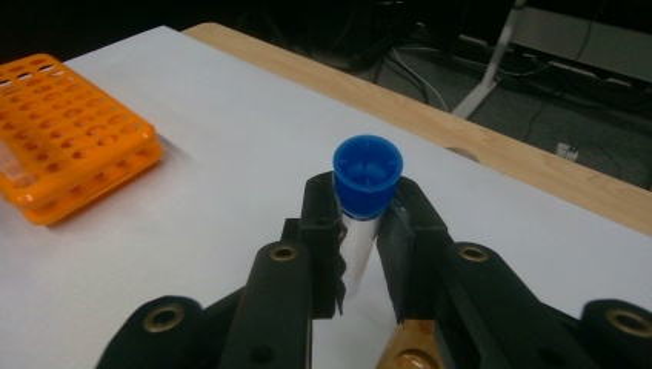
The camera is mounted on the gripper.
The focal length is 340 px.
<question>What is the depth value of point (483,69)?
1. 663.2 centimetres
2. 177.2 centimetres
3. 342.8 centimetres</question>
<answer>2</answer>
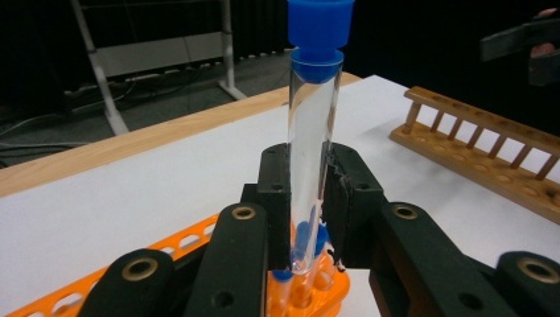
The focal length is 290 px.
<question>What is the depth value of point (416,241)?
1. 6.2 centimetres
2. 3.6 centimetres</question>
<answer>1</answer>
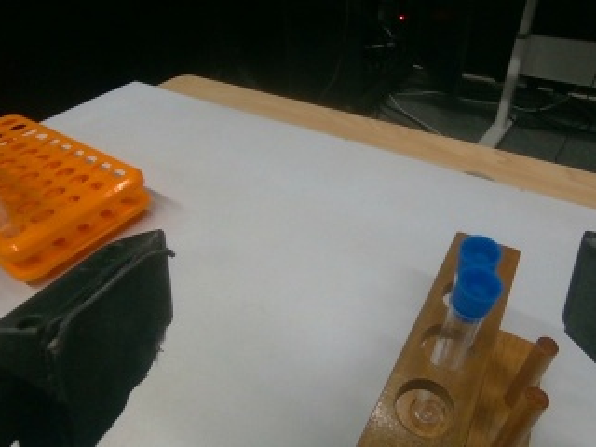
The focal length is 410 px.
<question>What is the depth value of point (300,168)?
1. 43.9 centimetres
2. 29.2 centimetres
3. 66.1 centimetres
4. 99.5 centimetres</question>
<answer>1</answer>
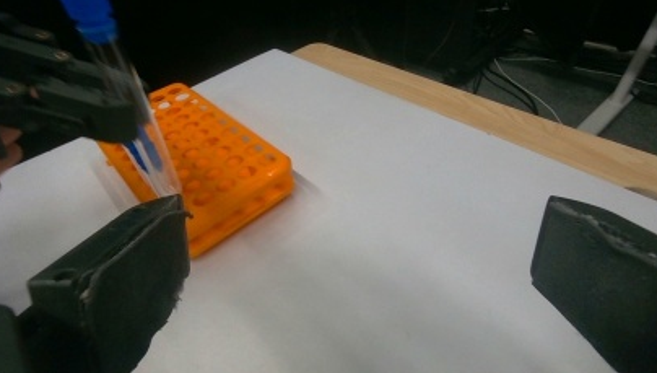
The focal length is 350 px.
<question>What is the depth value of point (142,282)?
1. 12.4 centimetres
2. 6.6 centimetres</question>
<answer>2</answer>
